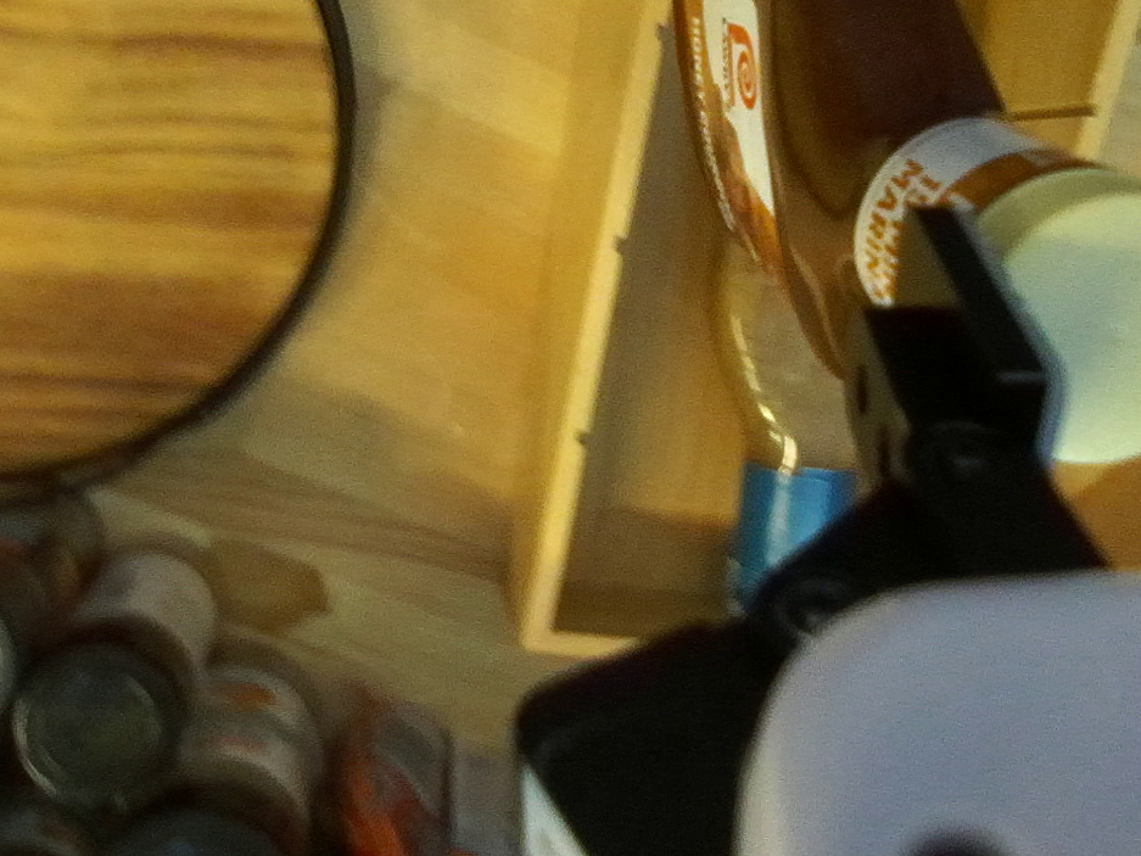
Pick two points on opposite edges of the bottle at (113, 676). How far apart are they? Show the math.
True size ≈ 4.0 cm
Edge pixels: (42, 655), (190, 700)
Size in pixels = √((190 − 42)² + (700 − 655)²) = 155 px
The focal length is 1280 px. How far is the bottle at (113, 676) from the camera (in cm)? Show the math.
Depth = focal length × true size / size in pixels = 1280 × 4.0 / 155 = 33.0 cm
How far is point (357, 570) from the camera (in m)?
0.462
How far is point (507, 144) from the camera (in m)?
0.460
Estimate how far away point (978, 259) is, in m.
0.137
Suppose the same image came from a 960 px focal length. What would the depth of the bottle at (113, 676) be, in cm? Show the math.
Depth = focal length × true size / size in pixels = 960 × 4.0 / 155 = 24.8 cm
